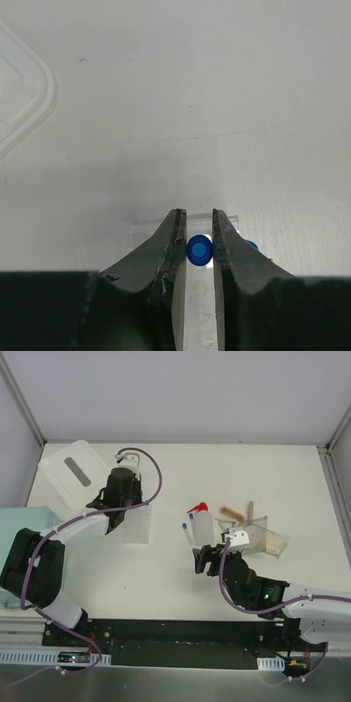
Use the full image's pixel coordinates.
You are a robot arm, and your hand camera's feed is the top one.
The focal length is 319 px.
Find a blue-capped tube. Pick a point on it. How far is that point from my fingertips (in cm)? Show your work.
Where the fingertips would meet: pixel (201, 217), depth ~ 14.9 cm
Blue-capped tube: pixel (199, 250), depth ~ 14.0 cm
Forward = object depth - fingertip depth = 14.0 - 14.9 = -0.9 cm
Right of the fingertips ~ -0.1 cm
Down from the fingertips ~ 1.3 cm
Straight-line distance = sqrt(forward**2 + right**2 + down**2) = sqrt((-0.9)**2 + (-0.1)**2 + 1.3**2) = 1.6 cm
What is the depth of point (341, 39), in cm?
29.2
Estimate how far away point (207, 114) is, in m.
0.269
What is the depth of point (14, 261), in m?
0.237
